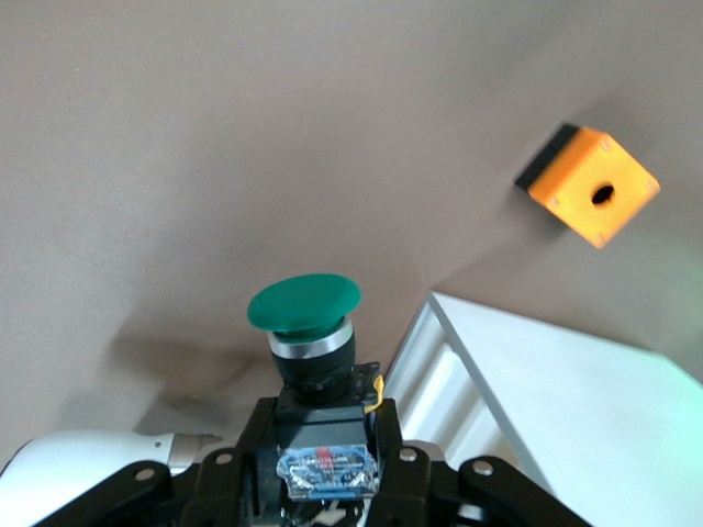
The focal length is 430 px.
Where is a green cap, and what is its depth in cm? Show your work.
Position in the image: (303, 307)
Opposite edges: (248, 306), (355, 306)
Size in the image = 355 - 248 = 107 px
Physical size ≈ 3.8 cm
Distance = focal length * physical size / size in the image = 430 * 3.8 / 107 = 15.3 cm
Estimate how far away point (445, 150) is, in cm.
39.4
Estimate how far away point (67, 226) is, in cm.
38.2
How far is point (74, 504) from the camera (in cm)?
9.7
